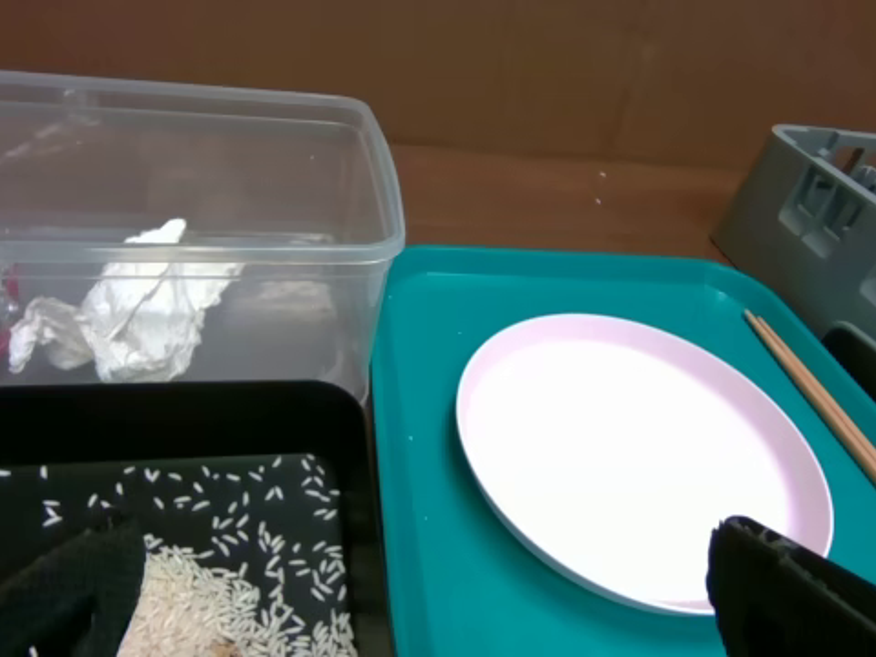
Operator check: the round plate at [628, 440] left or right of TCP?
Confirmed: right.

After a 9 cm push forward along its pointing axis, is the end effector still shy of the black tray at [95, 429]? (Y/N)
Y

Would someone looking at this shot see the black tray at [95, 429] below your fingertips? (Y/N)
N.

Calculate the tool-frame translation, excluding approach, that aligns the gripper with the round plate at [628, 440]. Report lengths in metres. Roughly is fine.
It's 0.11 m right and 0.12 m down.

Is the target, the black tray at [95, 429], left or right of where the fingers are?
My answer: left.

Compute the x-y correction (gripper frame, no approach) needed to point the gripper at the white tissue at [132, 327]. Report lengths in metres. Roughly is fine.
It's 0.13 m left and 0.04 m down.

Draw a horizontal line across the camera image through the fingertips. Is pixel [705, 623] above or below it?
Pixel [705, 623] appears below the fingertips in the camera image.

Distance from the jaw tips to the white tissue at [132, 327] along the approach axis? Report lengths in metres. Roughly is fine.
0.16 m ahead.

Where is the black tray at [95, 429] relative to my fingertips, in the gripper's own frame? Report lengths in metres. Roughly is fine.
Move 0.14 m left, 0.08 m down and 0.14 m forward.

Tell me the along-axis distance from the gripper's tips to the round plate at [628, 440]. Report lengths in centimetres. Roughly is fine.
Roughly 19 cm.

